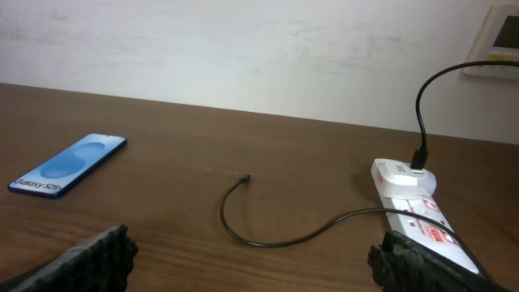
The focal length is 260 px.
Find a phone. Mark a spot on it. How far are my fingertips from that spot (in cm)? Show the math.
Where the fingertips would meet: pixel (256, 241), depth ~ 9.5 cm
Phone: pixel (47, 182), depth ~ 35.1 cm
Forward = object depth - fingertip depth = 35.1 - 9.5 = 25.6 cm
Right of the fingertips ~ -28.2 cm
Down from the fingertips ~ 1.5 cm
Total distance = sqrt(forward**2 + right**2 + down**2) = sqrt(25.6**2 + (-28.2)**2 + 1.5**2) = 38.1 cm
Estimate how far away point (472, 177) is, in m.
0.45
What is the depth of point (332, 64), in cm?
55.7
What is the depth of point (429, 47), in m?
0.52
